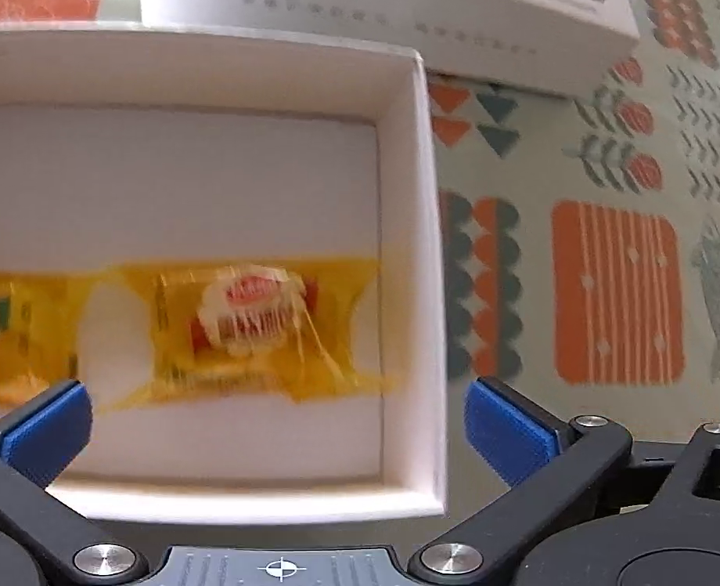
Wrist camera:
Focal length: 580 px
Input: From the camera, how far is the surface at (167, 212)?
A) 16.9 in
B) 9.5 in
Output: B
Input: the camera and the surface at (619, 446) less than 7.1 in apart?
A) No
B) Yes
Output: B
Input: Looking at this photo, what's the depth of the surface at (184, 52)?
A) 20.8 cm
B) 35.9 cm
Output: A
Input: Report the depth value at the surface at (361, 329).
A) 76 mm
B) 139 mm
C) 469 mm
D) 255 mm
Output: D
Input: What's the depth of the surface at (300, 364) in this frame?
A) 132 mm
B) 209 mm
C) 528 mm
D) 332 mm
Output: B
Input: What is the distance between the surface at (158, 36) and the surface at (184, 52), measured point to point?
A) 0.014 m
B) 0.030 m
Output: A
